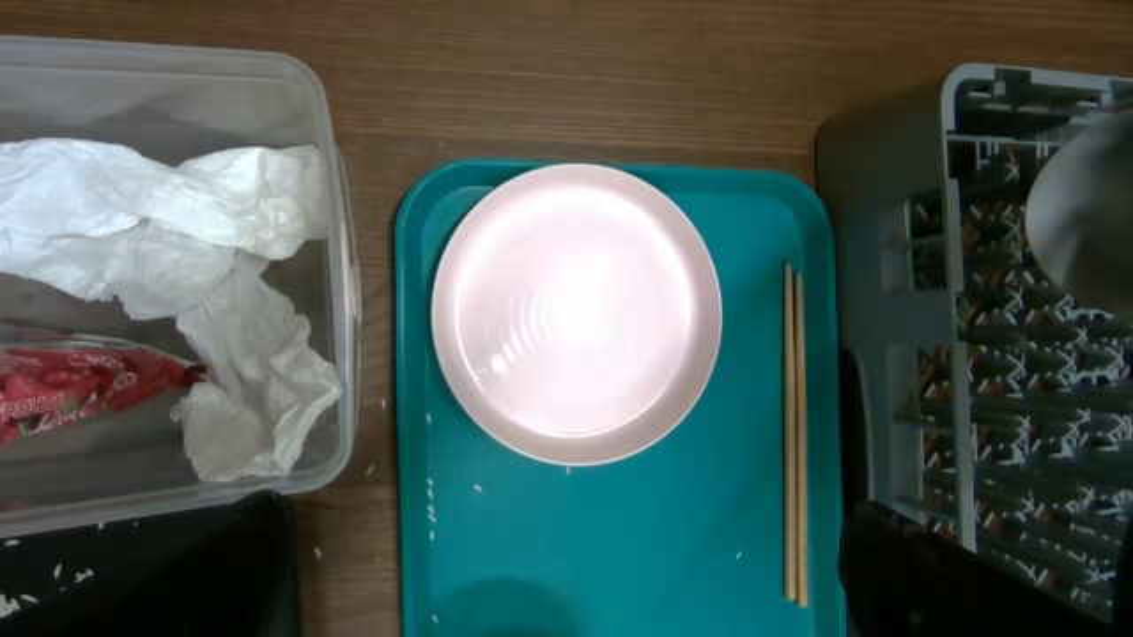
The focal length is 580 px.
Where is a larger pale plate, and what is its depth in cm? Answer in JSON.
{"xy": [576, 289], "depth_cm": 37.6}
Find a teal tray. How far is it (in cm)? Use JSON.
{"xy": [620, 549], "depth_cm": 38.2}
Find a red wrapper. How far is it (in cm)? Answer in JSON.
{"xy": [77, 377], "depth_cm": 24.3}
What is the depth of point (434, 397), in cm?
35.5
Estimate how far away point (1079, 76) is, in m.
0.36
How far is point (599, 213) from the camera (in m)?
0.37
